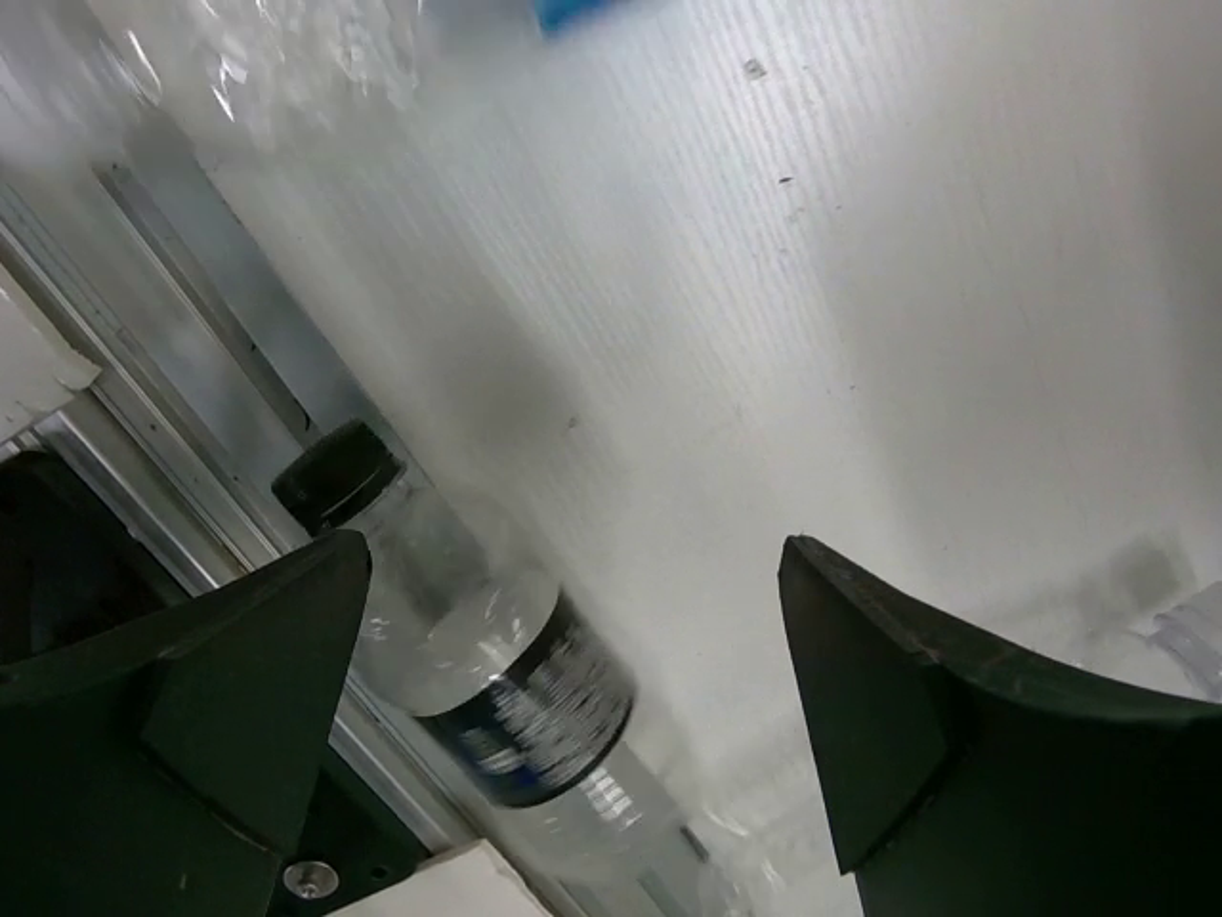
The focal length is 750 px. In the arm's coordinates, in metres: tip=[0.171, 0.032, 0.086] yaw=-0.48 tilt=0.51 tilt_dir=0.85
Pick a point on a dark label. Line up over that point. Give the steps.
Dark label: at (545, 725)
Where the gripper would land: (546, 420)
Offset right in the image ≈ -0.005 m
Offset up in the image ≈ -0.081 m
Image right, in the arm's axes = (cos(yaw), sin(yaw)) = (cos(-0.48), sin(-0.48)) = (0.887, -0.462)
Image up, in the arm's axes = (-sin(yaw), cos(yaw)) = (0.462, 0.887)
Move = offset right * image right + offset up * image up = -0.005 * (0.887, -0.462) + (-0.081) * (0.462, 0.887) = (-0.042, -0.070) m
Target = tip + move = (0.171, 0.032) + (-0.042, -0.070) = (0.129, -0.038) m
Length of the move = sqrt((-0.042)^2 + (-0.070)^2) = 0.082 m
Lined up before moving (within 0.02 m)? 0.082 >= 0.02, so no
